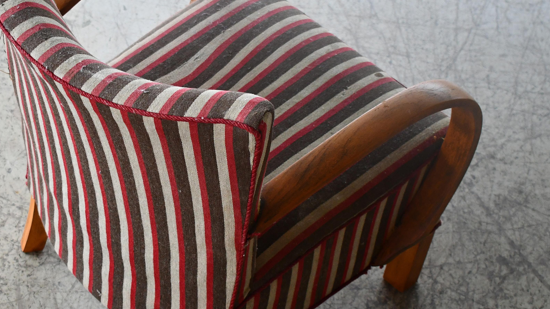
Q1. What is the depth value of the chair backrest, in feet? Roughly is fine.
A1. 5 feet

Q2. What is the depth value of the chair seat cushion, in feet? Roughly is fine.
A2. 6 feet

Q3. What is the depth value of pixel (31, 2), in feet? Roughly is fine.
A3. 5 feet

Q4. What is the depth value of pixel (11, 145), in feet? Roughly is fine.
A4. 8 feet

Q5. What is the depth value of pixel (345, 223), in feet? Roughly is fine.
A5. 6 feet

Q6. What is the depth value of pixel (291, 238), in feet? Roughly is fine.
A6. 6 feet

